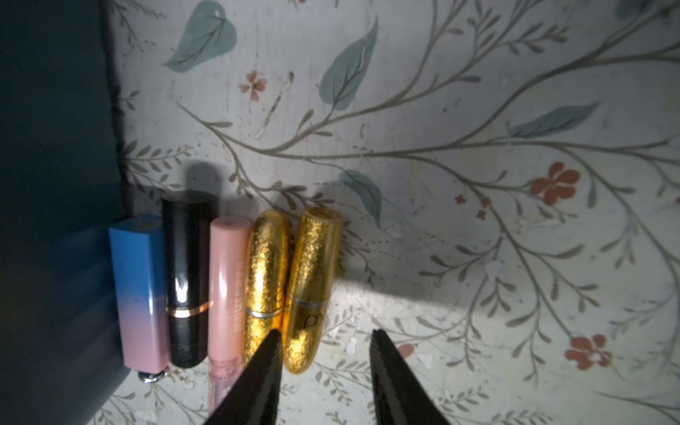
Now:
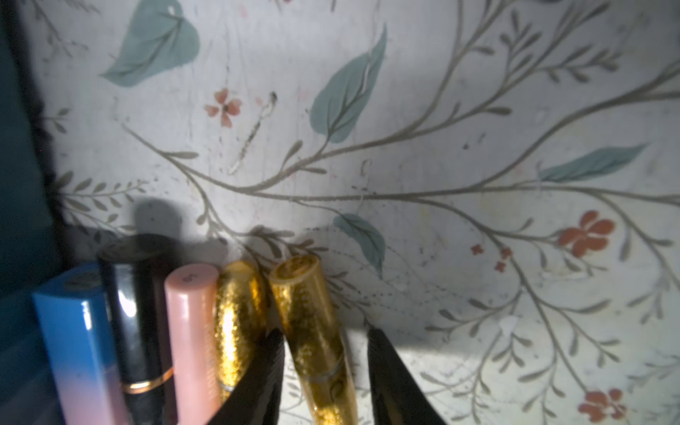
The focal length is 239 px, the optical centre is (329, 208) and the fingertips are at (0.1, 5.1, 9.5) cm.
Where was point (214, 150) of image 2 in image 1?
[245, 120]
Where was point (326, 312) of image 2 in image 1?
[336, 255]
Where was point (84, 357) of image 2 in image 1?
[142, 285]
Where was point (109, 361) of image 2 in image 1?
[160, 290]
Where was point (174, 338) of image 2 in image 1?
[213, 272]
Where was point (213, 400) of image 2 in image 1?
[238, 332]
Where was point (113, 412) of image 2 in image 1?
[160, 335]
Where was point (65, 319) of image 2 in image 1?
[131, 250]
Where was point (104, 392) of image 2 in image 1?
[154, 316]
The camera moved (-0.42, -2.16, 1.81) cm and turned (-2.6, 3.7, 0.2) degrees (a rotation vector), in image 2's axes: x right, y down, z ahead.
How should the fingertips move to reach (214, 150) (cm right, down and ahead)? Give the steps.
In image 1: (245, 120)
Lens distortion: small, but non-square pixels can throw off triangulation
Depth by eye ≈ 8.0 cm
Right of the camera ≈ -3.8 cm
Down from the camera ≈ -1.8 cm
Offset = (right, down, depth) − fingertips = (-3.8, -1.8, 8.0) − (0.1, 5.1, 9.5) = (-3.9, -6.9, -1.5) cm
If I closed now, would that point be between the fingertips? no
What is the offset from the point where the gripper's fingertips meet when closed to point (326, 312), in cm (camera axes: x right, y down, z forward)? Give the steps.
In image 1: (336, 255)
Lens distortion: small
Corrected for the turn = (336, 255) rotated by (2.6, -3.7, -0.2) degrees = (321, 244)
Parallax in y = 244 − 312 = -68 px
Pixels from centre = 244 − 208 = 36 px
Depth = (focal length × move down − pixels from centre × move ahead) / parallax = (239 × (-2.16) − 36 × 1.81) / (-68) = (-516.24 − 65.16) / (-68) = -581.4 / (-68) = 8.5 cm
Right of the camera ≈ -0.1 cm
Down from the camera ≈ 3.5 cm
Offset = (right, down, depth) − fingertips = (-0.1, 3.5, 8.5) − (0.1, 5.1, 9.5) = (-0.2, -1.6, -1.0) cm
If I closed now, would that point be between the fingertips? no
